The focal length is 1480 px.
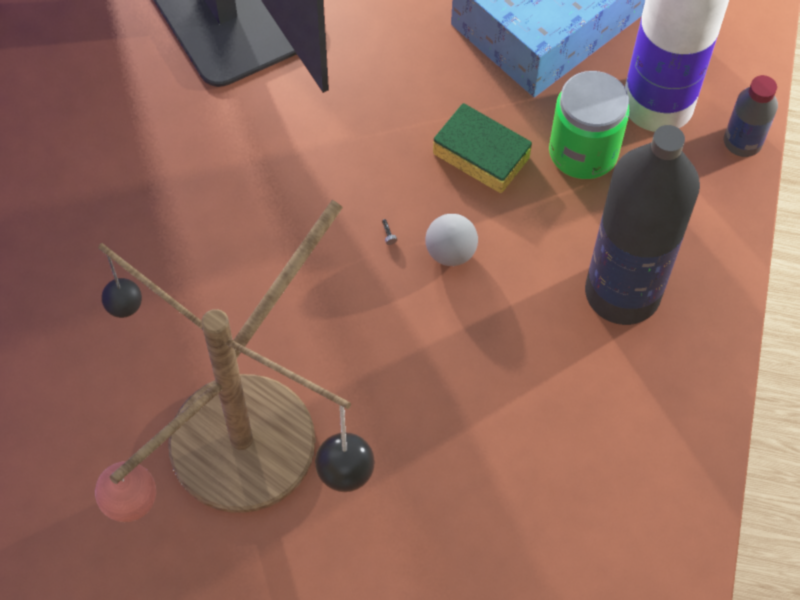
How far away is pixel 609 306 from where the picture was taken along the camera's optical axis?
1649 mm

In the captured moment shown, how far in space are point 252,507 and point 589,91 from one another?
0.601 m

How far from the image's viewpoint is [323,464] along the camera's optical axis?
138.8cm

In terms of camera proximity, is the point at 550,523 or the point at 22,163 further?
the point at 22,163

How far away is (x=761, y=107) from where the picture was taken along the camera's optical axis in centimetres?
170.3

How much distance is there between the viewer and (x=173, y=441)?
1.590m

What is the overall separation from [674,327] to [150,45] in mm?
734

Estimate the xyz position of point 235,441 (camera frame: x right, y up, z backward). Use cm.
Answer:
(-17.4, -14.9, -156.6)

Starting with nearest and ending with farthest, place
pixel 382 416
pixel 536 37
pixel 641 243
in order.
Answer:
pixel 641 243 < pixel 382 416 < pixel 536 37

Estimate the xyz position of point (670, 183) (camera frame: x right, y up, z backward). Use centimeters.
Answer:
(26.4, 11.4, -144.7)

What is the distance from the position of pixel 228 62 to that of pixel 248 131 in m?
0.100

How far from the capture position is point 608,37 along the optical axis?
6.073 ft

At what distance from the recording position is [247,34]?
1848 mm

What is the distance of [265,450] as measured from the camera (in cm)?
158.6

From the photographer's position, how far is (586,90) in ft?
5.535

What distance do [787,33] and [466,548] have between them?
794 millimetres

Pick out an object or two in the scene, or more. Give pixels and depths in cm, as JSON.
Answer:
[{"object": "jar", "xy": [589, 125], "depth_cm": 166.7}, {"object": "ball", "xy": [125, 494], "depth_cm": 136.8}]

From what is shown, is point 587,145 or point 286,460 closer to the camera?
point 286,460
